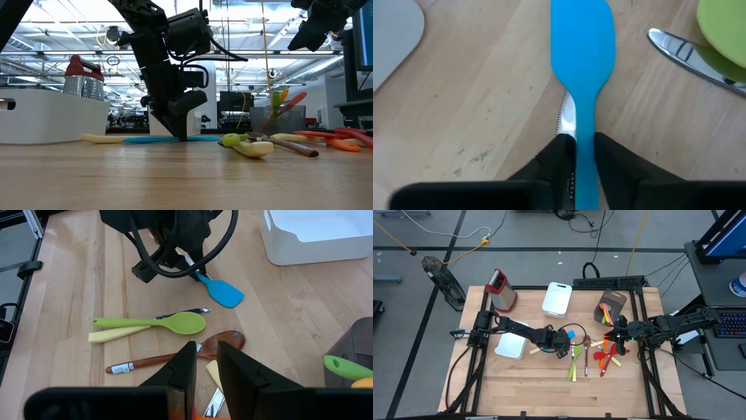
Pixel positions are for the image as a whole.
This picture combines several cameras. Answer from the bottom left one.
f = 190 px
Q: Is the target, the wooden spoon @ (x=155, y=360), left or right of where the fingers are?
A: left
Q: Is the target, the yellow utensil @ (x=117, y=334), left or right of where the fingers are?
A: left
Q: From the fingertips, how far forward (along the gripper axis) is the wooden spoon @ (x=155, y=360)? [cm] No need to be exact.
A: 16
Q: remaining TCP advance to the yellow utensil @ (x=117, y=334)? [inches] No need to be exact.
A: 8
